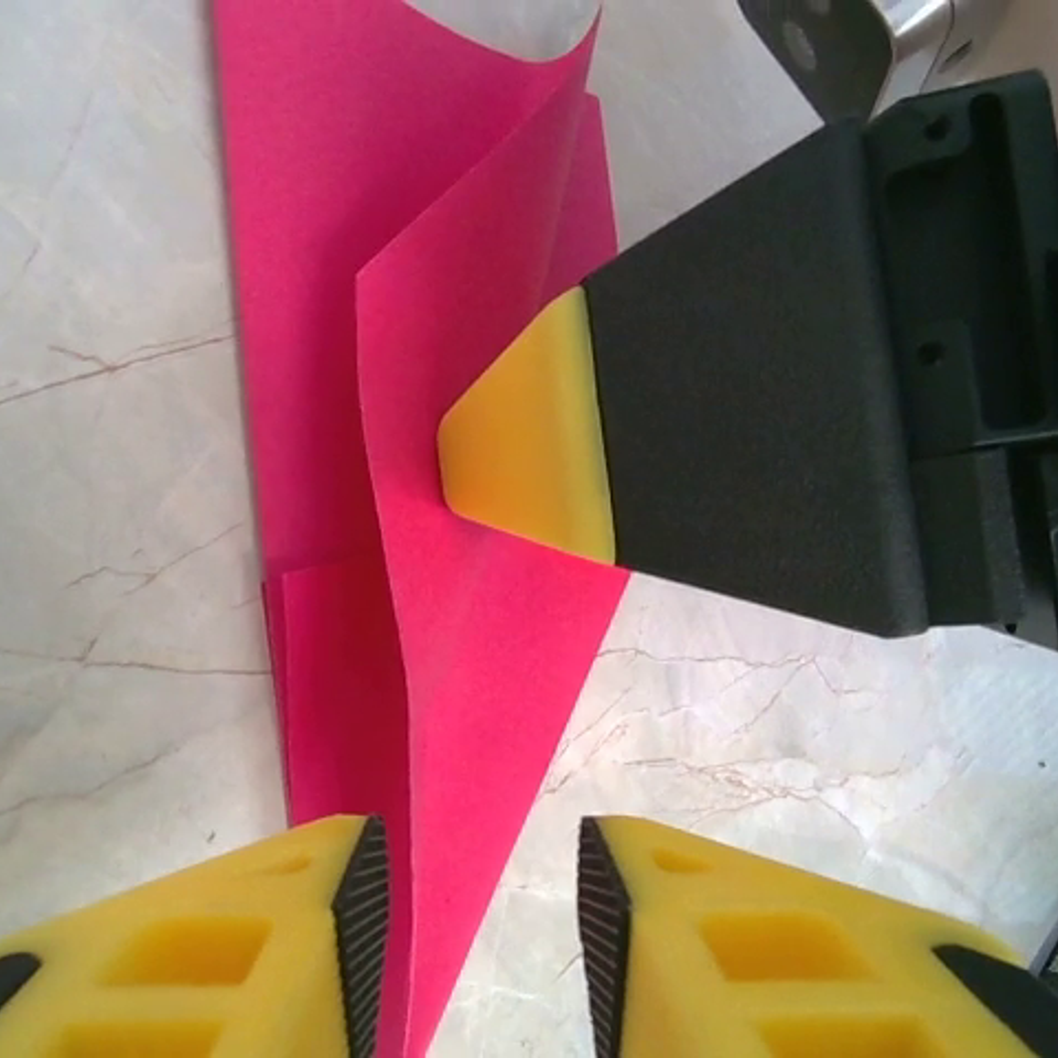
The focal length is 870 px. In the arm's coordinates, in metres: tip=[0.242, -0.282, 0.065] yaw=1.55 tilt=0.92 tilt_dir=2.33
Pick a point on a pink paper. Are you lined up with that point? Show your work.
Pink paper: at (435, 640)
Spot straight below the gripper: (256, 803)
Error right in the image ≈ 0.031 m
Error up in the image ≈ 0.025 m
Image right, in the arm's axes = (cos(yaw), sin(yaw)) = (cos(1.55), sin(1.55)) = (0.021, 1.000)
Image up, in the arm's axes = (-sin(yaw), cos(yaw)) = (-1.000, 0.021)
Move = error right * image right + error up * image up = 0.031 * (0.021, 1.000) + 0.025 * (-1.000, 0.021) = (-0.024, 0.032) m
New position = tip + move = (0.242, -0.282) + (-0.024, 0.032) = (0.218, -0.250) m
Distance to move = sqrt((-0.024)^2 + 0.032^2) = 0.040 m
Lined up (within 0.02 m)? 0.040 >= 0.02, so no
